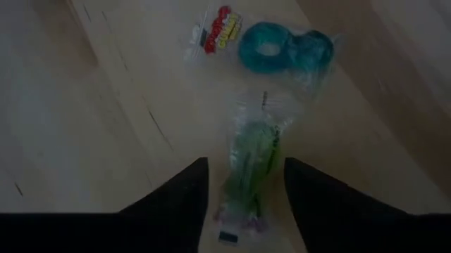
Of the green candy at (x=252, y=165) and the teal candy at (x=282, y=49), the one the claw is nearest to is the green candy.
